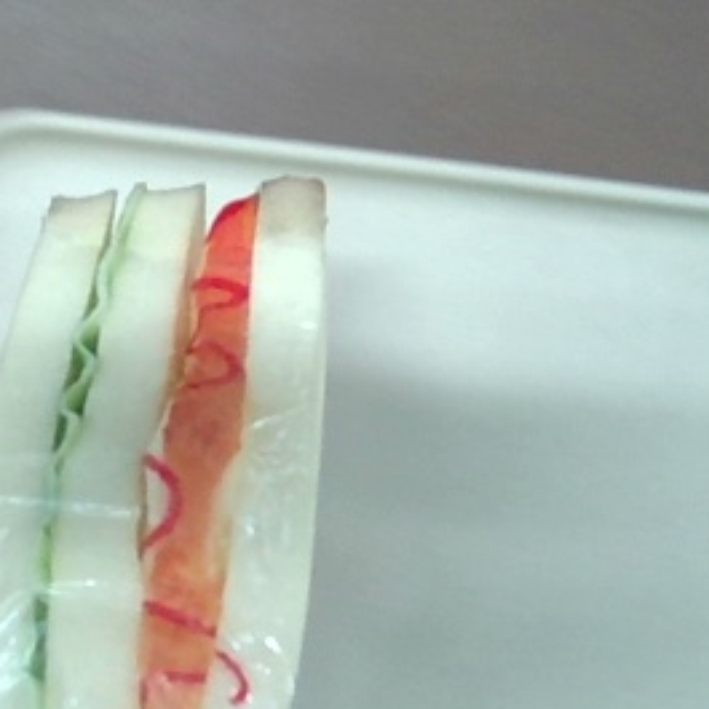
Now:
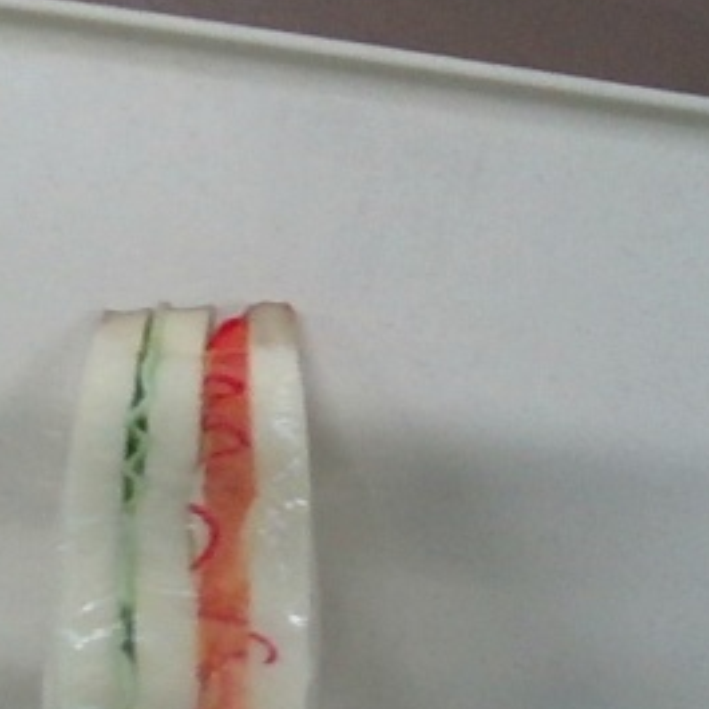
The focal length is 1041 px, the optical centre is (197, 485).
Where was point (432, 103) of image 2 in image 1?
out of view
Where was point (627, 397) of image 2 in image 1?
out of view
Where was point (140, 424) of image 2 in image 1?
moved
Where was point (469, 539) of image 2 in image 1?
out of view
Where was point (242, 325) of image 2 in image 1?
moved
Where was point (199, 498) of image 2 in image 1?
moved
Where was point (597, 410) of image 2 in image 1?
out of view
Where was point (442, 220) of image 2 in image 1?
out of view
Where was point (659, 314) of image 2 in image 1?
out of view
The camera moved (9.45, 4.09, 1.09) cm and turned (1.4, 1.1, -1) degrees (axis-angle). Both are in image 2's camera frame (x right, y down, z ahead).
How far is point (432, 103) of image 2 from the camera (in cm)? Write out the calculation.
Match in image 1: out of view, so can't triangulate
Depth ≈ 23.8 cm
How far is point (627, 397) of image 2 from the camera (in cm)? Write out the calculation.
Match in image 1: out of view, so can't triangulate
Depth ≈ 25.4 cm
